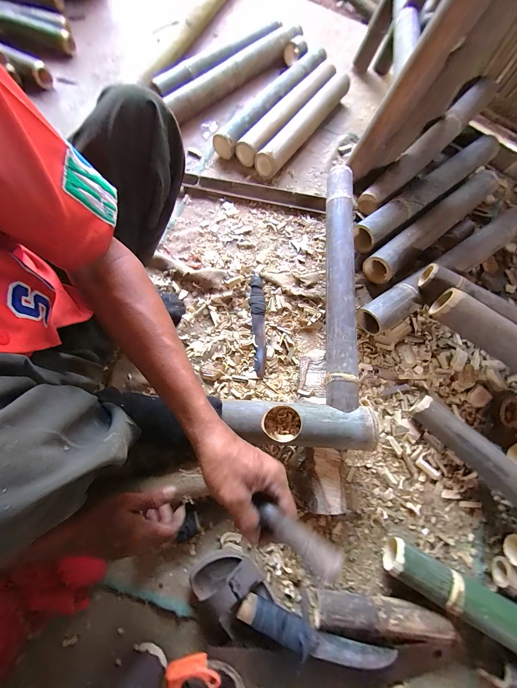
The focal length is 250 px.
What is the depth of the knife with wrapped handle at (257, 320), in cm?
64.9
